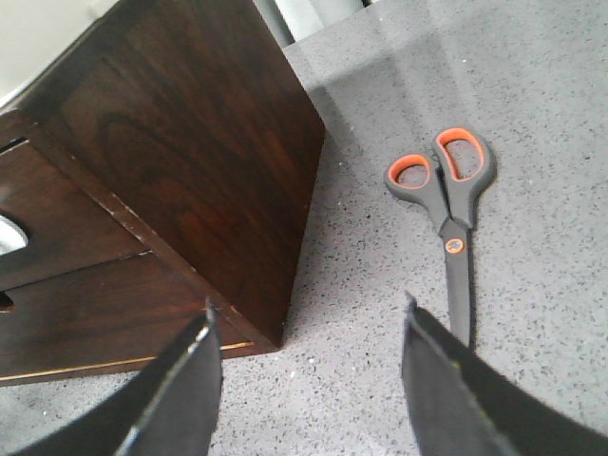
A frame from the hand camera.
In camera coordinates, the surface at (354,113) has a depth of 46.9 centimetres.
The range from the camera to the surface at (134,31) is 25.9 centimetres.
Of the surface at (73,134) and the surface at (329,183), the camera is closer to the surface at (73,134).
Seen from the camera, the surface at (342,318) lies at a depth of 30.4 centimetres.
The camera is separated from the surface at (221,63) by 32.6 centimetres.
